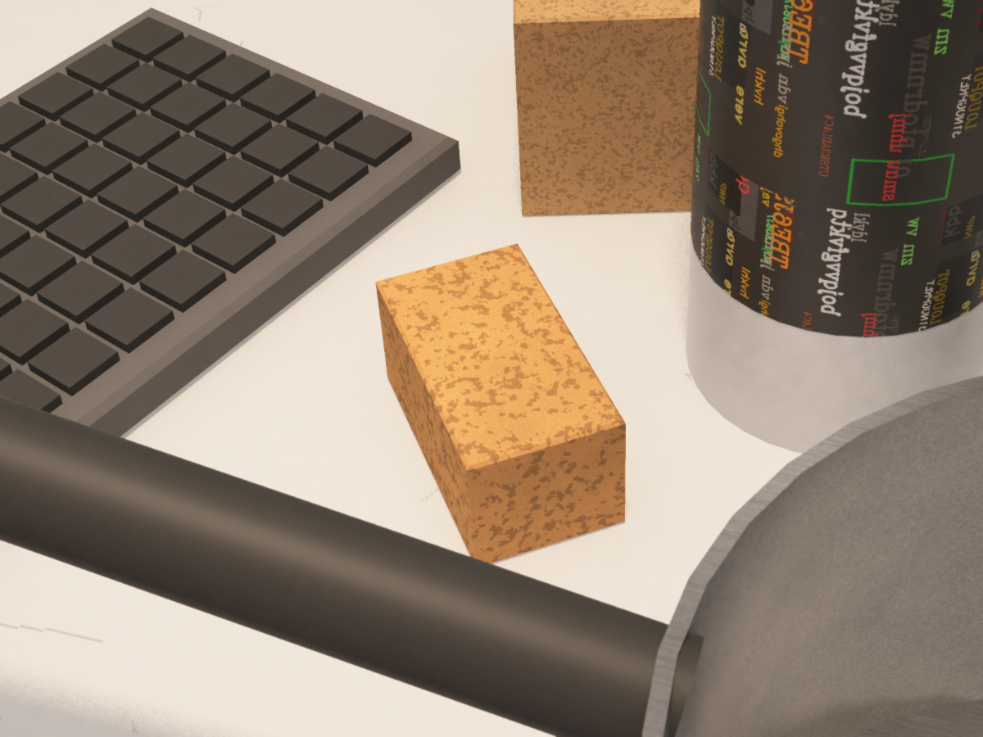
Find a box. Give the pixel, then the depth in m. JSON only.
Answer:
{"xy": [502, 404], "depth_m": 0.373}

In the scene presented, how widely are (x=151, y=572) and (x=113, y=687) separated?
0.388 feet

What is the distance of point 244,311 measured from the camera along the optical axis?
43.7cm

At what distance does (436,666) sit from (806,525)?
7.2 centimetres

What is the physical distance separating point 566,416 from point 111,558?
0.14 m

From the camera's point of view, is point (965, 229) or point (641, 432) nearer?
point (965, 229)

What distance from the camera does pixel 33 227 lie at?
459 mm

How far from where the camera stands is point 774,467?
401 millimetres

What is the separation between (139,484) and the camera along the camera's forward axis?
25.7cm

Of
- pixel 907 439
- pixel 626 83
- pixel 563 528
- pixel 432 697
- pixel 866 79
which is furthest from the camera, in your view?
pixel 626 83

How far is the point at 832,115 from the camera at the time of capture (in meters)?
0.34

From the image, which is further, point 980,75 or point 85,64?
point 85,64

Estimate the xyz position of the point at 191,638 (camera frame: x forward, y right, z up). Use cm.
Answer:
(37.3, -6.7, -6.0)

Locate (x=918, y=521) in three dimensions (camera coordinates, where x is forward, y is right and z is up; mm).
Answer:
(302, 78, -28)

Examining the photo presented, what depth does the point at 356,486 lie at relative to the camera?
0.40 metres

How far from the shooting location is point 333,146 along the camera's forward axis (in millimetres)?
482

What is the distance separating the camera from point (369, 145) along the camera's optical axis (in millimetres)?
476

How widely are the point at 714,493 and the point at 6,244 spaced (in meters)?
0.20
